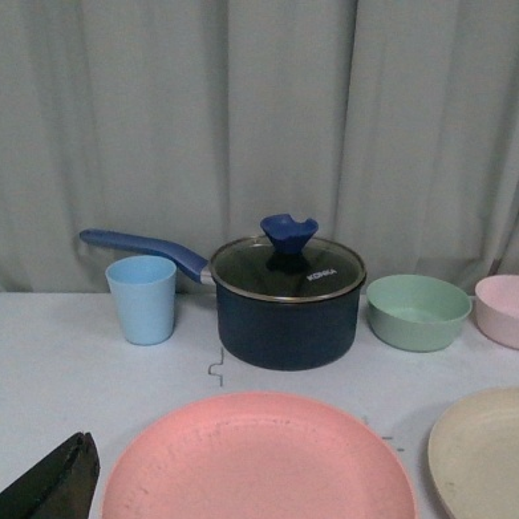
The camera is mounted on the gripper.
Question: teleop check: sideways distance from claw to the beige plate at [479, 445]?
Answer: Right by 0.189 metres

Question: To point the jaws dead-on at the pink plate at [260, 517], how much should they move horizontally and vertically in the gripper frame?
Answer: Left by 0.003 metres, down by 0.257 metres

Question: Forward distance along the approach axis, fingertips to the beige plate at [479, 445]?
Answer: About 0.267 metres

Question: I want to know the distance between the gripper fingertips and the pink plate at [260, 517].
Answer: About 0.324 metres

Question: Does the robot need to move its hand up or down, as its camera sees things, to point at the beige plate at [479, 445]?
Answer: Down

